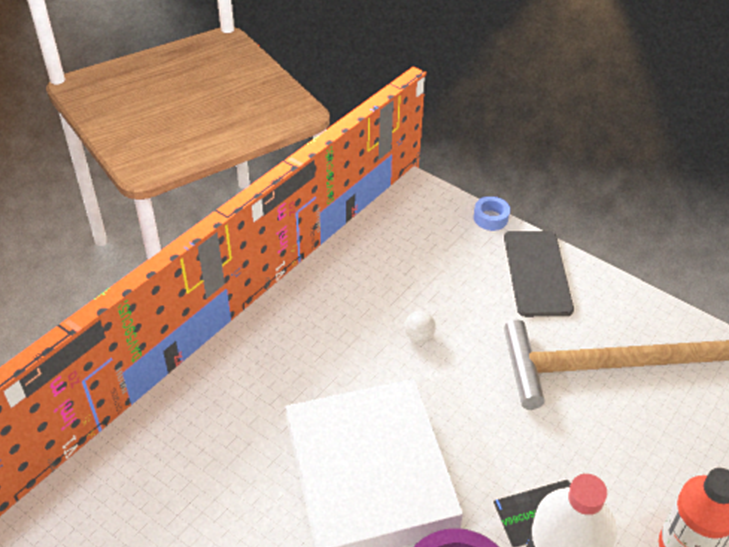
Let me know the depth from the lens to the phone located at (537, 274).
It's 111.8 centimeters away.
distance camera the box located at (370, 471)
89.3 centimeters.
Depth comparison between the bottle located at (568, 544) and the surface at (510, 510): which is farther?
The surface at (510, 510) is deeper.
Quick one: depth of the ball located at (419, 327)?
That's 102.5 centimeters.
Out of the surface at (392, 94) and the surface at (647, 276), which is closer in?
It looks like the surface at (392, 94) is nearer.
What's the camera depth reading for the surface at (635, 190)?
Estimated at 236.6 centimeters.
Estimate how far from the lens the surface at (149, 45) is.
279.2 centimeters from the camera.
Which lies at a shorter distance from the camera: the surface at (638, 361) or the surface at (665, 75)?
Should be the surface at (638, 361).
